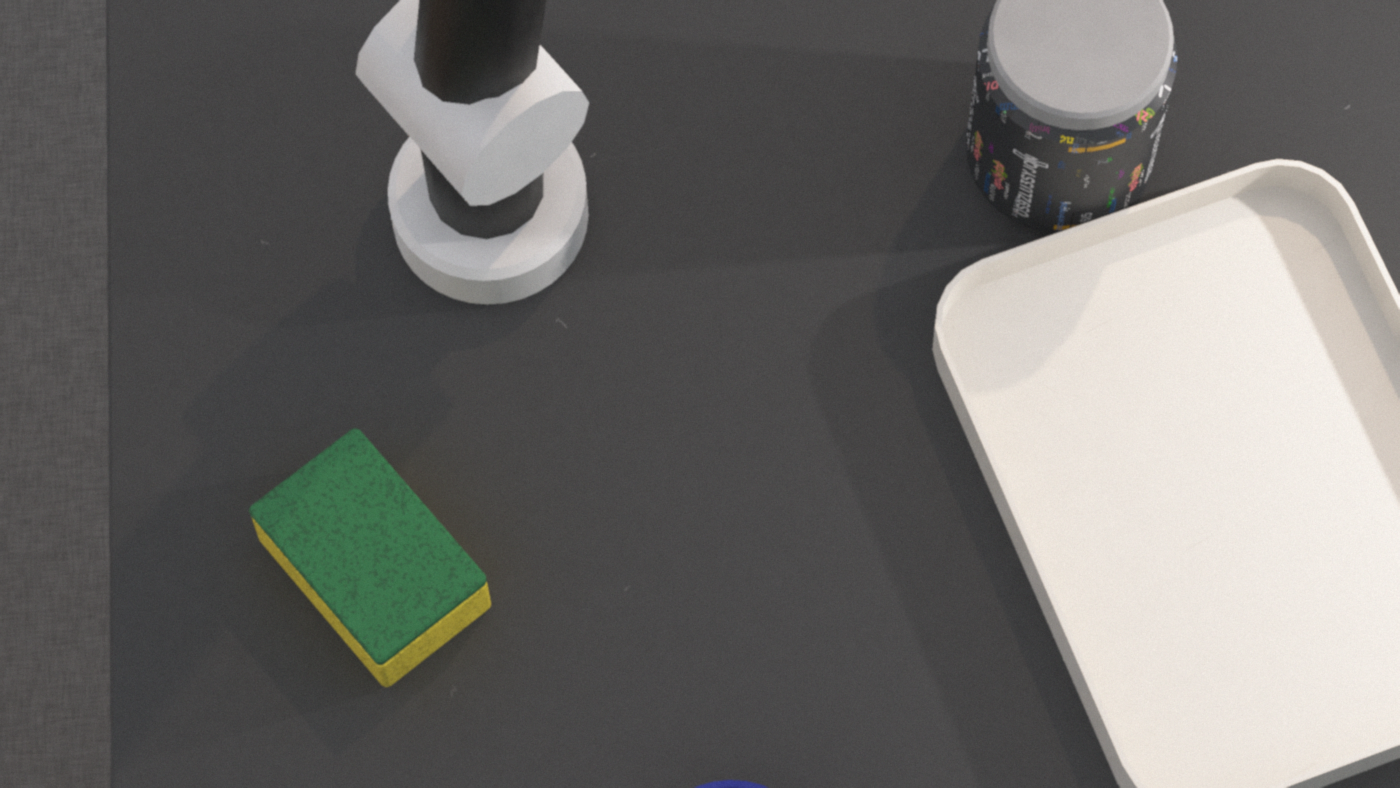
(1) How far into the scene is the sponge @ (x=371, y=557), counting from the camera?
1: 0.83 m
2: 0.42 m
3: 1.63 m
Solution: 3
(2) Estimate how far the jar @ (x=1069, y=107) lies from the sponge @ (x=371, y=557) in the physical scene.
1: 0.37 m
2: 0.14 m
3: 0.23 m
Solution: 1
(3) What is the distance between the camera and the jar @ (x=1069, y=107)?
1: 1.61 m
2: 2.79 m
Solution: 1
(4) What's the z-distance of pixel (x=493, y=82) from the camera?
1: 1.56 m
2: 0.90 m
Solution: 1
